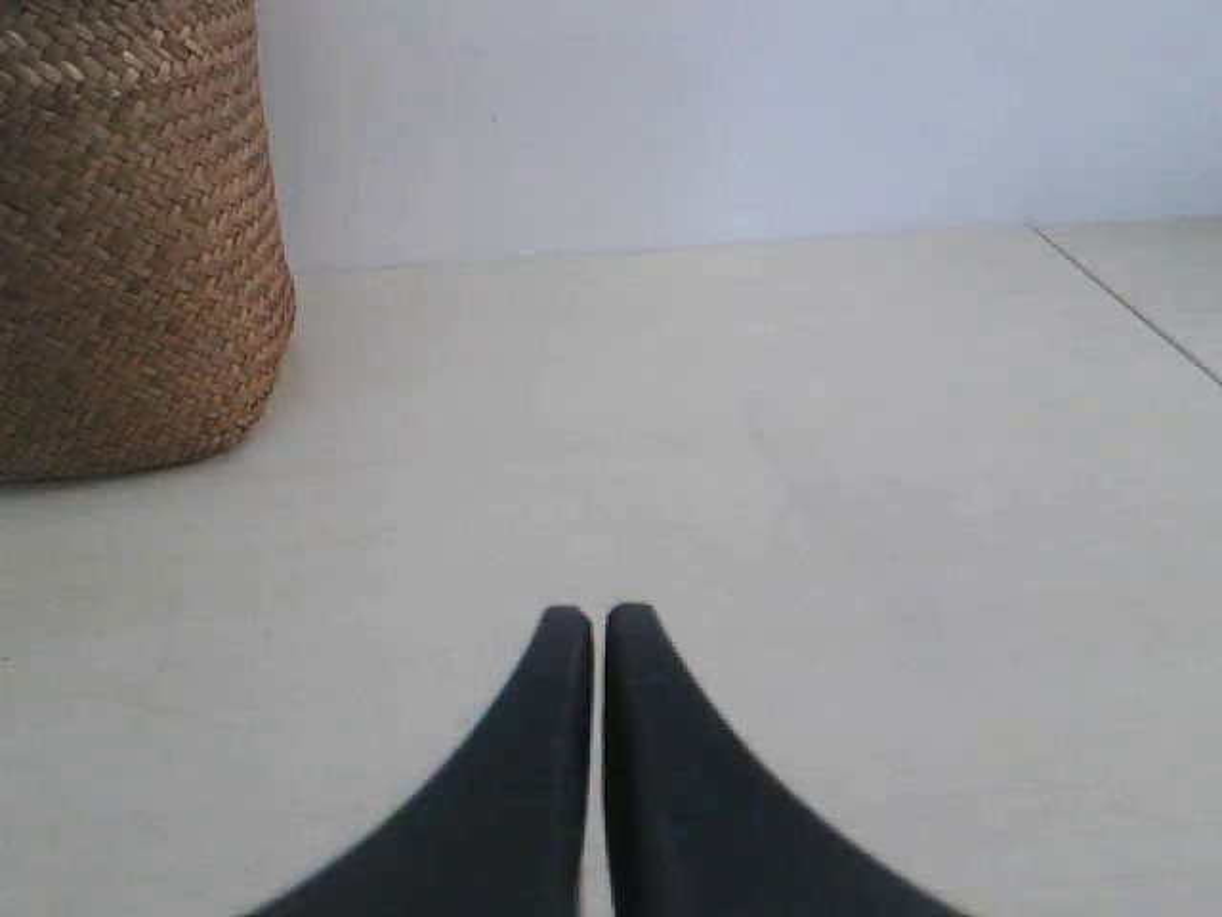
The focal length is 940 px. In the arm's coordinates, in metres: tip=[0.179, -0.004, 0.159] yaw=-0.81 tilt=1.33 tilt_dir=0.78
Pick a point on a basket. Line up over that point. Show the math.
Basket: pixel (132, 230)
Going straight down, the gripper lands: below the image
Gap right in the image ≈ -0.206 m
Gap up in the image ≈ 0.303 m
Image right, in the arm's axes = (cos(yaw), sin(yaw)) = (cos(-0.81), sin(-0.81)) = (0.689, -0.724)
Image up, in the arm's axes = (-sin(yaw), cos(yaw)) = (0.724, 0.689)
Move = gap right · image right + gap up · image up = -0.206 · (0.689, -0.724) + 0.303 · (0.724, 0.689) = (0.077, 0.358) m
Target = tip + move = (0.179, -0.004) + (0.077, 0.358) = (0.256, 0.354) m
Length of the move = √(0.077² + 0.358²) = 0.366 m
Lined up already (within 0.02 m)? 0.366 ≥ 0.02, so no
